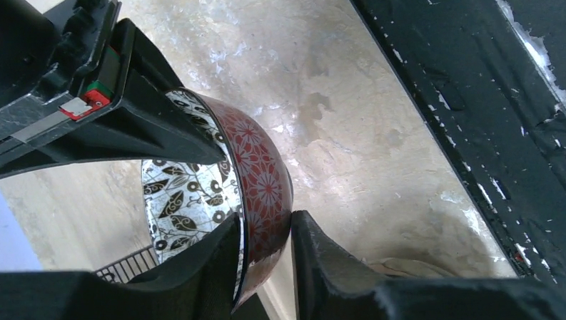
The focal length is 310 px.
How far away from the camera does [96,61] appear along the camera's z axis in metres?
0.121

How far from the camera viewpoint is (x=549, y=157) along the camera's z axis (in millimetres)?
181

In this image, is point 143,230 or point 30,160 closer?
point 30,160

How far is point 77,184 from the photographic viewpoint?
45.3cm

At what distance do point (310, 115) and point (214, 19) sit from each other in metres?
0.125

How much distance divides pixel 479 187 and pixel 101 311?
229mm

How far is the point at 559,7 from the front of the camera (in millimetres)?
163

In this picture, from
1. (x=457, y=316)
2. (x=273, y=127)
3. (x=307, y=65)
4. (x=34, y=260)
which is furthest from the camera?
(x=34, y=260)

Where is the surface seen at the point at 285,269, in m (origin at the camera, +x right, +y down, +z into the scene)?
(0.003, 0.109, 0.302)

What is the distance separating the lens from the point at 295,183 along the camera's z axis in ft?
0.900

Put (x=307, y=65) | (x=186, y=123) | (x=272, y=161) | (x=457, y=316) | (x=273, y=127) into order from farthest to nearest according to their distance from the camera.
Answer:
(x=273, y=127)
(x=307, y=65)
(x=186, y=123)
(x=272, y=161)
(x=457, y=316)

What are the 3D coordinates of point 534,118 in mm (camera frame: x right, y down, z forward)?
(151, -25, 180)

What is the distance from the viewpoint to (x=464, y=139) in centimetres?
20.2

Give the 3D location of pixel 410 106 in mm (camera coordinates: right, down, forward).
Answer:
(91, -38, 216)

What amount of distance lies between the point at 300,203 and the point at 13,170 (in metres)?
0.197

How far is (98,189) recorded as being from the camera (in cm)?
42.8

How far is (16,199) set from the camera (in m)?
0.566

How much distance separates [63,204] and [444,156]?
1.785 ft

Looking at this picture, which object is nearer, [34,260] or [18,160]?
[18,160]

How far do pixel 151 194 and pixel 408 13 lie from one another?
0.672ft

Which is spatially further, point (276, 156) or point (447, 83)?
point (447, 83)

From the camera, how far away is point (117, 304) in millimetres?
38

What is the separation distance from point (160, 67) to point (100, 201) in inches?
13.72
